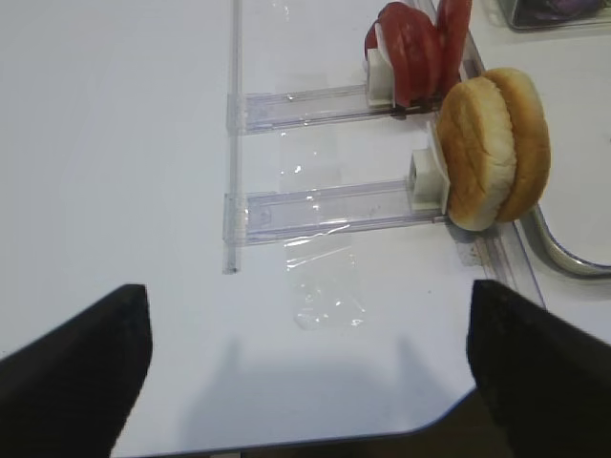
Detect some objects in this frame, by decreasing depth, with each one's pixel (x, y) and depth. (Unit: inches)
1. clear plastic container: [316, 171]; 13.6 in
2. red tomato: [452, 18]; 12.6 in

